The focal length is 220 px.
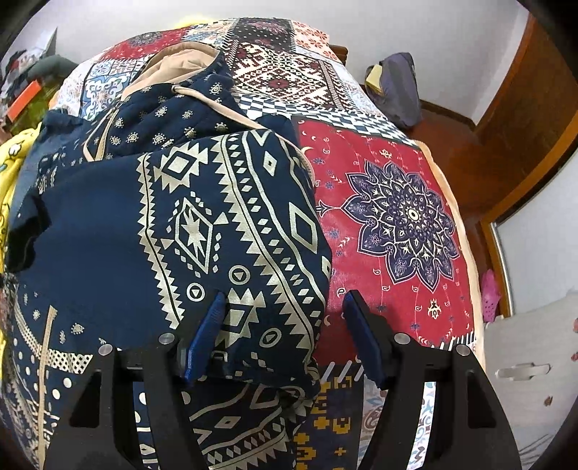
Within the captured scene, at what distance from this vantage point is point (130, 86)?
0.19m

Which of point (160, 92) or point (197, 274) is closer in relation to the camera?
point (197, 274)

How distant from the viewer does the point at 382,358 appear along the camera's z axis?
0.07 m

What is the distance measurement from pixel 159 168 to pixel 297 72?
33.9 centimetres

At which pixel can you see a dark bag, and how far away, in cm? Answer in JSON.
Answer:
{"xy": [397, 87], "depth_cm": 89.1}

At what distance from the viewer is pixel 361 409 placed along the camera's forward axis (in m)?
0.10

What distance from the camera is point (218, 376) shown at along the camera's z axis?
0.09 meters

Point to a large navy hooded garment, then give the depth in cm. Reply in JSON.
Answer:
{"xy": [202, 224], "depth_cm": 12.5}

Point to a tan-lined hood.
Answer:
(173, 65)

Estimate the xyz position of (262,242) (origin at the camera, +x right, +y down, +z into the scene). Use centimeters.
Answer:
(-1.0, 0.1, 11.7)

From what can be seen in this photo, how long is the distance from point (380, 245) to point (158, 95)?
227 millimetres

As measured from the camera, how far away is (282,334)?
100 mm

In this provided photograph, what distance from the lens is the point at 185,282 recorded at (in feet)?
0.39

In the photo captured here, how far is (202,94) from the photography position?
0.473 ft

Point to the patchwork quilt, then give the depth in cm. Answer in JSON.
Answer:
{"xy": [397, 217], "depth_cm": 15.6}

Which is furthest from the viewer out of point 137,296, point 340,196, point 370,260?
point 340,196

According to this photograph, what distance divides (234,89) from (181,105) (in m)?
0.19

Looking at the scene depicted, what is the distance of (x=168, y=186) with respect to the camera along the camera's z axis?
0.13 metres

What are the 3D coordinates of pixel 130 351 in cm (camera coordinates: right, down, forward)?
(-5.9, 4.4, 6.4)

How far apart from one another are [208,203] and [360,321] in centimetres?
10.4

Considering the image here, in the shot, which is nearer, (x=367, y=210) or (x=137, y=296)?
(x=137, y=296)
